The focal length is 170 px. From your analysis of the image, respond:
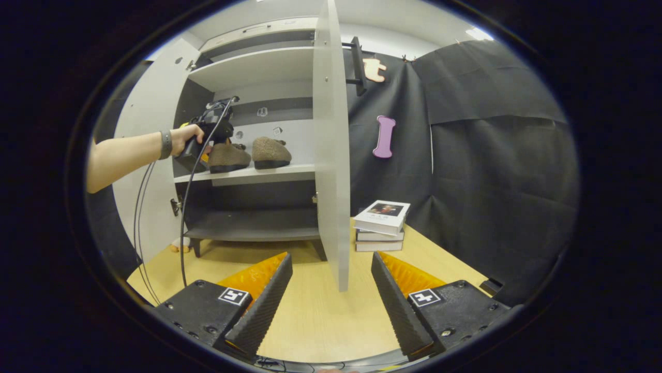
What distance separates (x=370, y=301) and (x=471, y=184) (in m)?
0.878

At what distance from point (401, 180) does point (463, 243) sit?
0.645 meters

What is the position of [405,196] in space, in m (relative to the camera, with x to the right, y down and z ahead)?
(0.481, 0.041, 1.004)

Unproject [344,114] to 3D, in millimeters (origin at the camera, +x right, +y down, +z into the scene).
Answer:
(13, -87, 150)

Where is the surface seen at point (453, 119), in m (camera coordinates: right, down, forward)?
(0.720, -0.476, 0.682)

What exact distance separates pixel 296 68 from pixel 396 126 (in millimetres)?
698

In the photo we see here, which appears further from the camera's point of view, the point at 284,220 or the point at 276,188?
the point at 276,188

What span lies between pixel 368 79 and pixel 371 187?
2.655 ft

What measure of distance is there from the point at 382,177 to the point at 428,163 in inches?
13.92

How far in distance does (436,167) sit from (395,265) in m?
1.064

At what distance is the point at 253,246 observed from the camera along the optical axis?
0.521 meters

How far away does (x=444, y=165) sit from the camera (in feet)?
2.819

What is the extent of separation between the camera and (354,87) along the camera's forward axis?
0.822 m

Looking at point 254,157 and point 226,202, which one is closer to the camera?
point 254,157

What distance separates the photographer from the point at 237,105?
0.562m

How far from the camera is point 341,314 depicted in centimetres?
24.8

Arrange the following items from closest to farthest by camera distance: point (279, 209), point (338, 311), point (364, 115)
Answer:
point (338, 311), point (279, 209), point (364, 115)

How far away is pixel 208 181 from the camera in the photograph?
576 millimetres

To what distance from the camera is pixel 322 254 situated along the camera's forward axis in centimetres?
45.7

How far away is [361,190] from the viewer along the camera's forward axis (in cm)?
97.6

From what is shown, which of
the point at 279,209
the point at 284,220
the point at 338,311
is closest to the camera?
the point at 338,311

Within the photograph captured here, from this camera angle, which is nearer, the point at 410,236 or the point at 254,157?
the point at 254,157

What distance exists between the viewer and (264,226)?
45.3 cm
